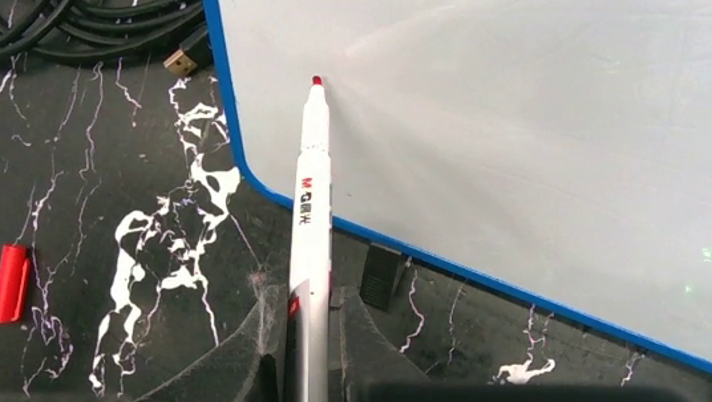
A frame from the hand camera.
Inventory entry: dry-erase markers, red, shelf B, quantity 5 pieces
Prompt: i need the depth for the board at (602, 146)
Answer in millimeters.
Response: Roughly 162 millimeters from the viewpoint.

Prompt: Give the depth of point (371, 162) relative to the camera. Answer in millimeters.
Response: Close to 209 millimeters.

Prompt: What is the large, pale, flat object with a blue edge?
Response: A whiteboard

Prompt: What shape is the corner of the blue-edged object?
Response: The corner is rounded.

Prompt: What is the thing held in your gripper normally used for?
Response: Writing or drawing

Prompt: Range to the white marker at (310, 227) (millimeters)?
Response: Approximately 145 millimeters.

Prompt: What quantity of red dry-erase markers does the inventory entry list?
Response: 5 pieces

